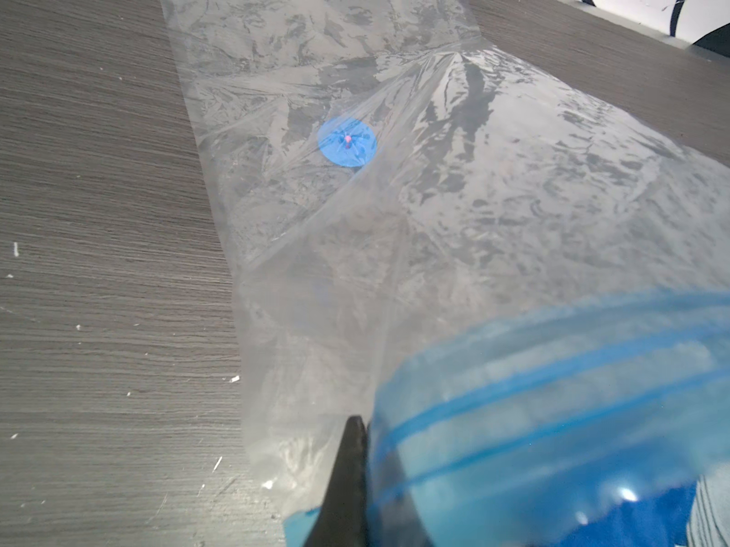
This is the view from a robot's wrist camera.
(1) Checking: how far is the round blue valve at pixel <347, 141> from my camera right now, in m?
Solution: Estimated at 0.277 metres.
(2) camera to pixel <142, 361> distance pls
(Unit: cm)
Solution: Approximately 22.9 centimetres.
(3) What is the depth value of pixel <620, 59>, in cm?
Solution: I'd say 40.0 centimetres.
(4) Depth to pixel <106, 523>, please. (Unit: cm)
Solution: Depth: 21.4 centimetres.
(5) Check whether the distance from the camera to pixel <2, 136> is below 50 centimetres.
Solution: Yep.
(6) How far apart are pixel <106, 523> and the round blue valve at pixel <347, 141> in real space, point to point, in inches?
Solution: Looks like 12.8 inches.
